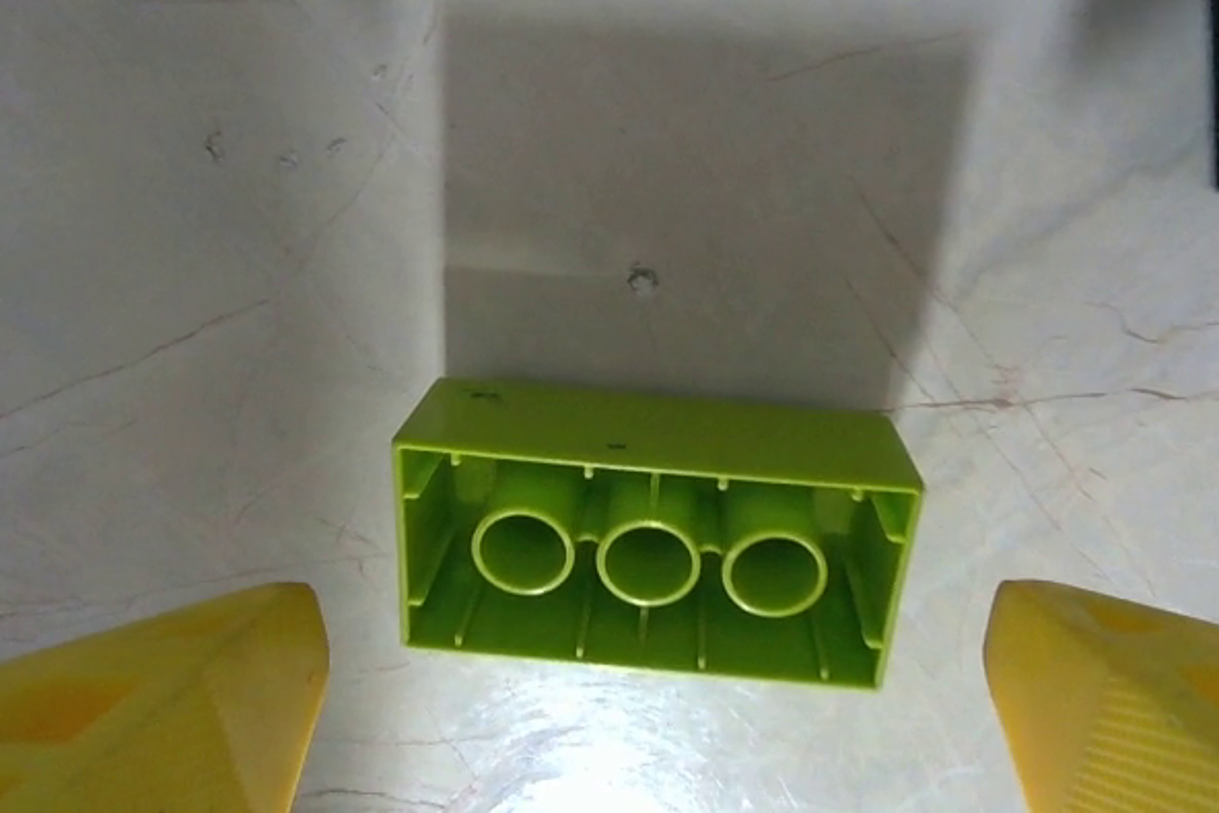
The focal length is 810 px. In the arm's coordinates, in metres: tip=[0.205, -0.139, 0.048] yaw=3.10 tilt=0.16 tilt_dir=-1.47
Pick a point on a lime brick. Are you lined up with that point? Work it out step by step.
Lime brick: pixel (655, 536)
Going straight down, the gripper lands at: (655, 570)
Offset right in the picture ≈ 0.000 m
Offset up in the picture ≈ 0.001 m
Picture right, in the arm's axes = (cos(yaw), sin(yaw)) = (cos(3.10), sin(3.10)) = (-0.999, 0.042)
Picture up, in the arm's axes = (-sin(yaw), cos(yaw)) = (-0.042, -0.999)
Move = offset right × picture right + offset up × picture up = 0.000 × (-0.999, 0.042) + 0.001 × (-0.042, -0.999) = (0.000, -0.001) m
Goal = tip + move = (0.205, -0.139) + (0.000, -0.001) = (0.205, -0.140) m
Length of the move = √(0.000² + (-0.001)²) = 0.001 m
Lined up (within 0.02 m)? 0.001 < 0.02, so yes
